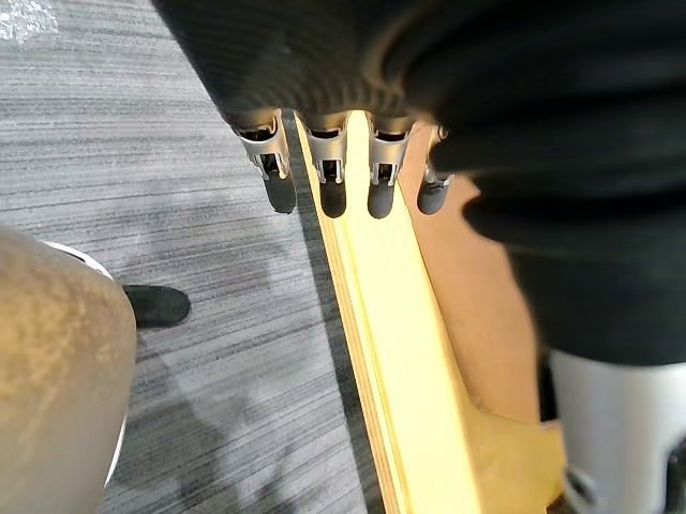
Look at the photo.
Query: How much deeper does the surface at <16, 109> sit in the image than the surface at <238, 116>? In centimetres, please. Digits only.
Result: 38.5
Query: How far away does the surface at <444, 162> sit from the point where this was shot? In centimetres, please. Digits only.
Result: 6.9
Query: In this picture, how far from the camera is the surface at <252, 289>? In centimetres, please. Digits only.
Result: 60.7
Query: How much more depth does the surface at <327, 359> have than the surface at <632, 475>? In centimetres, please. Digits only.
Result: 60.4
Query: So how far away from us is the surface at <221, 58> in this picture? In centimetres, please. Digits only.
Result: 6.5
